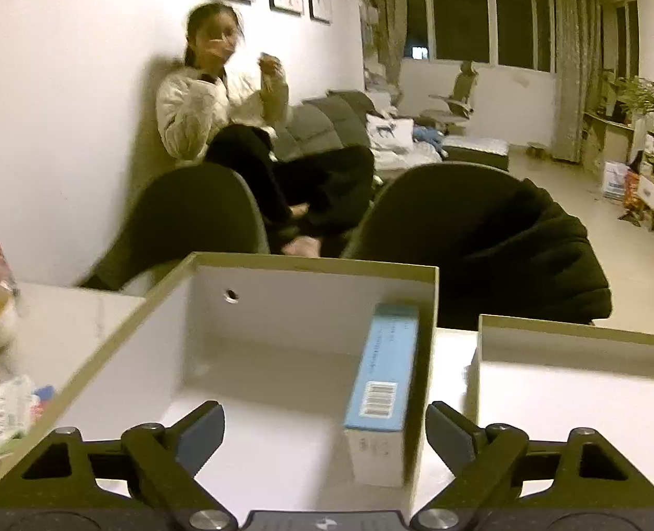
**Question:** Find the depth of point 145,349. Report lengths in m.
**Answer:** 0.31 metres.

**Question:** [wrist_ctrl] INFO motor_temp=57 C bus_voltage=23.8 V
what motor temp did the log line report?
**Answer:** The motor temp was 57 C.

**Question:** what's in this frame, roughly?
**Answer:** A gripper's view over open boxes on a table, with a slim carton in one of them and someone sitting in the living room behind.

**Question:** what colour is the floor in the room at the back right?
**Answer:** pale beige

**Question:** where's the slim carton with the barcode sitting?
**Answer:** inside the larger open box

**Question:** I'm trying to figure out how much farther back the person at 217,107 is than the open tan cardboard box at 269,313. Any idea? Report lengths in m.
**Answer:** 0.69 metres.

